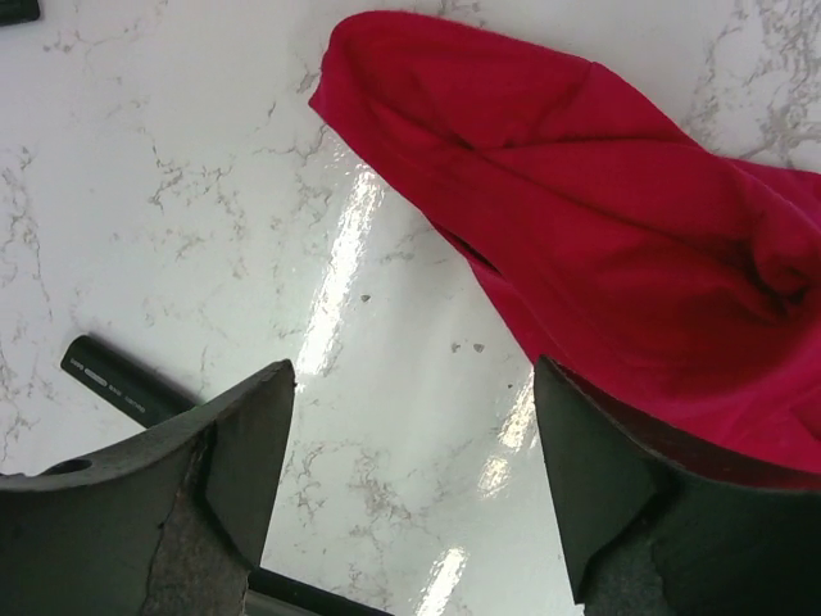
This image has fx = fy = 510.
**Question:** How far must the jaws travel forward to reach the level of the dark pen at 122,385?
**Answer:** about 6.0 centimeters

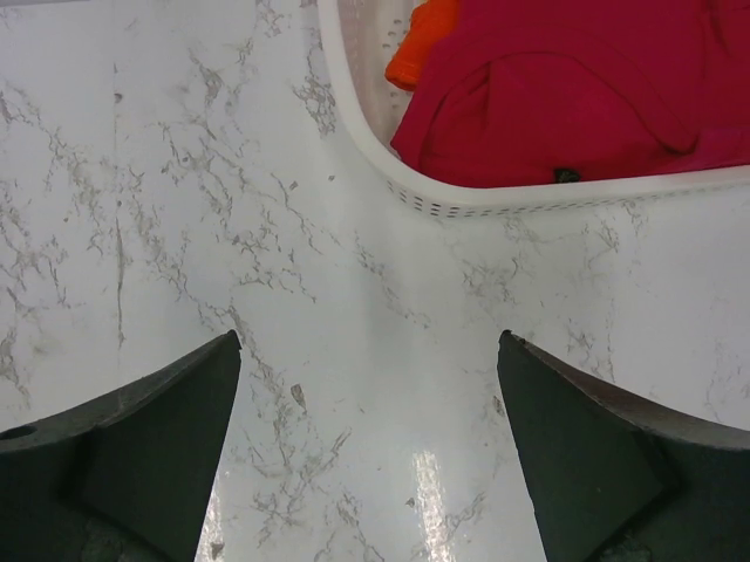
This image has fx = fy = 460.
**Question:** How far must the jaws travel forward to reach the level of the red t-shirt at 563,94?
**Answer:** about 17.6 centimeters

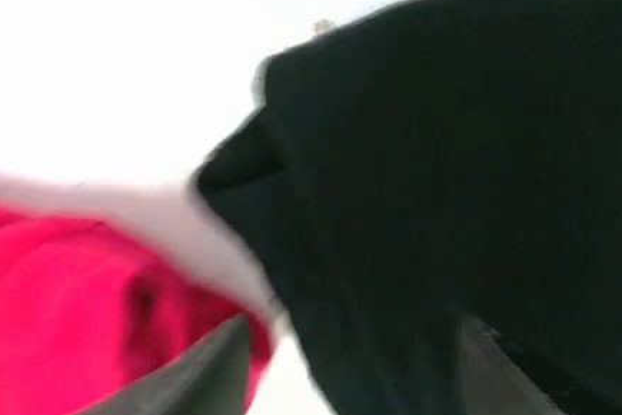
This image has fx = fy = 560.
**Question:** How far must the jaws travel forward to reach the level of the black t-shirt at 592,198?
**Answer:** about 2.1 centimeters

